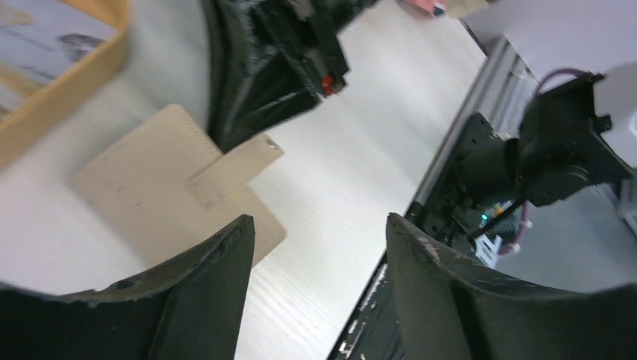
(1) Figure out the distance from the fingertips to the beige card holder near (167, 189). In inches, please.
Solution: 4 inches.
